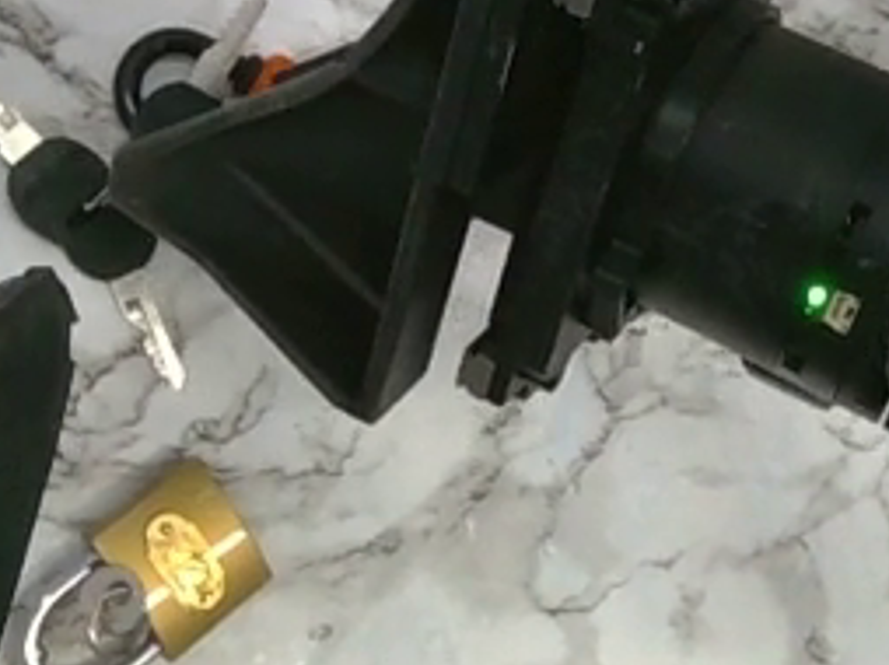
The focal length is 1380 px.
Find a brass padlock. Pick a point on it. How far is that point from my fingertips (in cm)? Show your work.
Where the fingertips would meet: at (479, 316), depth ≈ 14.9 cm
Brass padlock: at (173, 565), depth ≈ 31.9 cm
Ahead = object depth − fingertip depth = 31.9 − 14.9 = 17.0 cm
Right of the fingertips ≈ -7.9 cm
Down from the fingertips ≈ 8.0 cm
Straight-line distance = √(ahead² + right² + down²) = √(17.0² + (-7.9)² + 8.0²) = 20.4 cm
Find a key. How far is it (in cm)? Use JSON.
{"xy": [57, 180], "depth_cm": 31.1}
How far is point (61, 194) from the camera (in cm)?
31.2
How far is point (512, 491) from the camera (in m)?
0.391
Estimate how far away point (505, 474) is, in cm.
39.0
